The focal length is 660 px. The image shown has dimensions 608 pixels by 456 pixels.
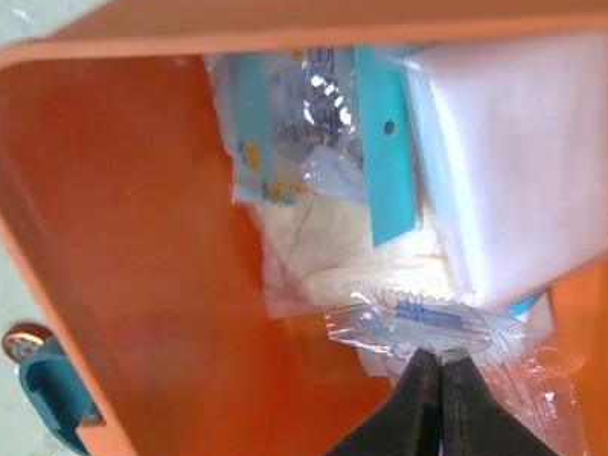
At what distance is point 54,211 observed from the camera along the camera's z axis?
162 mm

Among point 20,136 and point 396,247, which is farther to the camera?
point 396,247

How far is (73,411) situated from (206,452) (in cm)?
4.1

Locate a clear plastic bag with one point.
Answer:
(460, 325)

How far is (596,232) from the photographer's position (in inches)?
8.97

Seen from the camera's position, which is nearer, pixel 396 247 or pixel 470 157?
pixel 470 157

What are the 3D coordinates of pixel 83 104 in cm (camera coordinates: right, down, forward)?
(-5.0, -2.9, 17.4)

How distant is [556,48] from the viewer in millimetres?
192

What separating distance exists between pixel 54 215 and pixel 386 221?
0.10 m

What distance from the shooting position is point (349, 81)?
8.51 inches

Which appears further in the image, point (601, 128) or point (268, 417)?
point (268, 417)

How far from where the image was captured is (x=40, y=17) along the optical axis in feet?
0.85

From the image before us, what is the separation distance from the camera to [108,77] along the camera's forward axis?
18.6 cm

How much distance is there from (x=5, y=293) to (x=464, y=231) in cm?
22.8

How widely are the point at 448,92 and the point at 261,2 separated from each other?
2.86 inches

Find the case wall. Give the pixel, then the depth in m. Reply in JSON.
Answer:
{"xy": [96, 218], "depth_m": 0.177}

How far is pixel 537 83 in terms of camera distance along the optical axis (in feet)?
0.64

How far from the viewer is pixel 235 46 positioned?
0.379ft

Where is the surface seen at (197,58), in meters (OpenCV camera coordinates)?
(-0.033, -0.055, 0.235)
